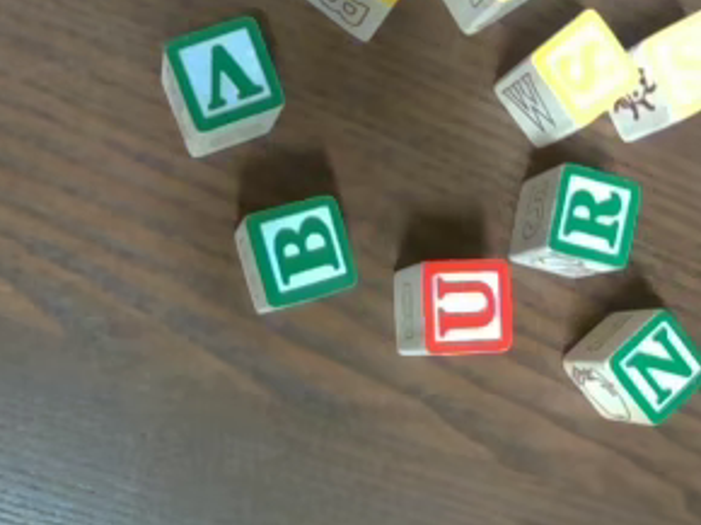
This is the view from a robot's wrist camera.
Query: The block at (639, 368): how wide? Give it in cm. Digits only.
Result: 3.9
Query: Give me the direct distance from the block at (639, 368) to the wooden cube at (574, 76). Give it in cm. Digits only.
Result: 10.0
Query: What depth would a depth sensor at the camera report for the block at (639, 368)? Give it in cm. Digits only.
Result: 26.4
